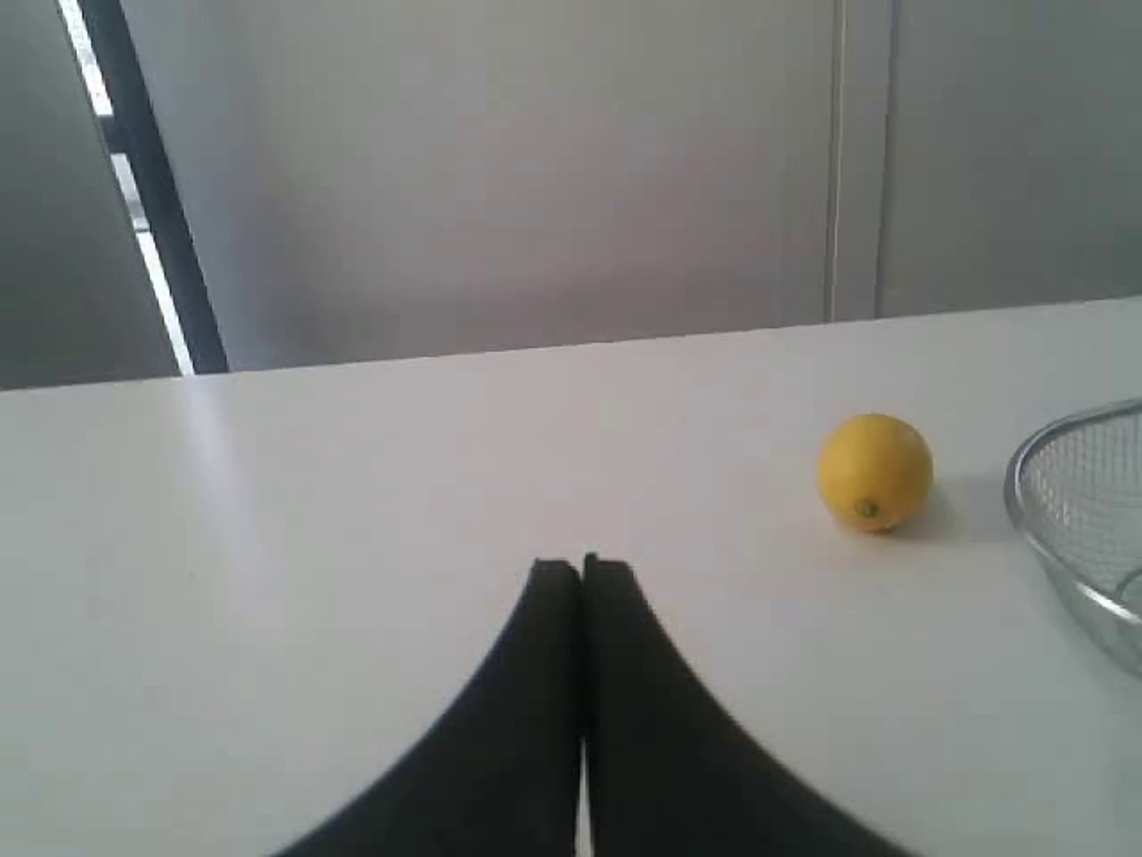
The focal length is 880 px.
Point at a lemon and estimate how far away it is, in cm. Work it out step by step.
Position in the image: (875, 465)
Opposite edges: (875, 415), (875, 531)
Apparent size = 531 - 415 = 116 px
Physical size ≈ 6.0 cm
Distance from the camera = focal length * physical size / apparent size = 880 * 6.0 / 116 = 45.5 cm
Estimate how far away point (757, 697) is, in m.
0.368
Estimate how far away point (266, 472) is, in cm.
59.1
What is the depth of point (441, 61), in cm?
94.2
